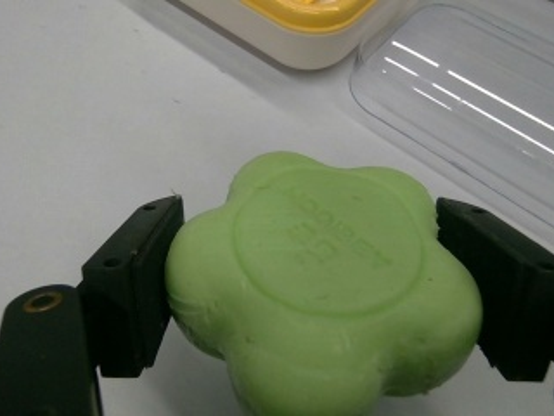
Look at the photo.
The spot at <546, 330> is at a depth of 0.069 m.
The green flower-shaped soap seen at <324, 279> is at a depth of 0.066 m.
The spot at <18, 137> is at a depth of 0.159 m.
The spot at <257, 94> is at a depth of 0.173 m.
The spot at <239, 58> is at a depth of 0.183 m.
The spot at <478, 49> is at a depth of 0.191 m.
